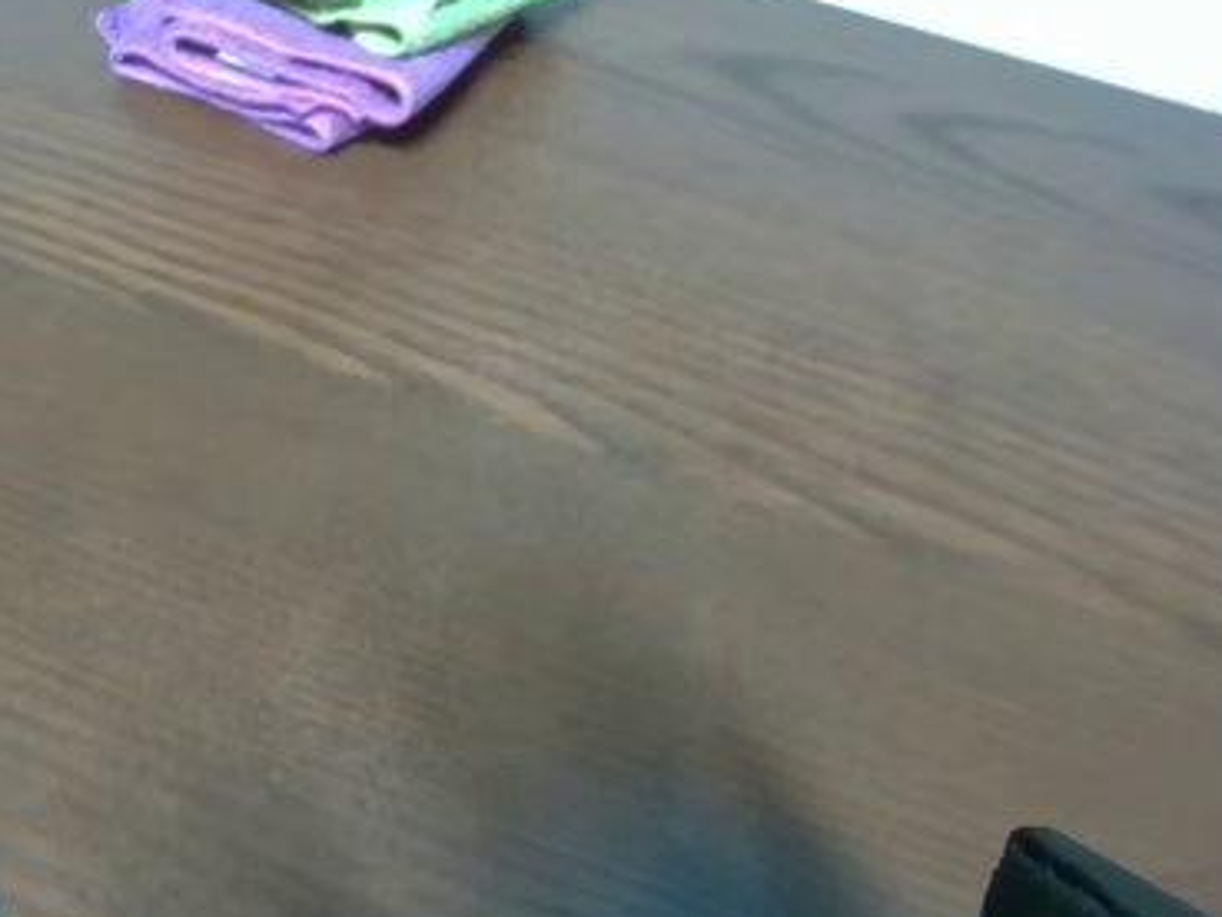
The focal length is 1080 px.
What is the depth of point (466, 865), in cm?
21.6
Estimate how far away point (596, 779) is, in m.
0.23
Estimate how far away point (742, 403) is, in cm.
32.0
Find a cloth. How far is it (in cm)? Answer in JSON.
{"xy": [200, 44], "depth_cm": 37.4}
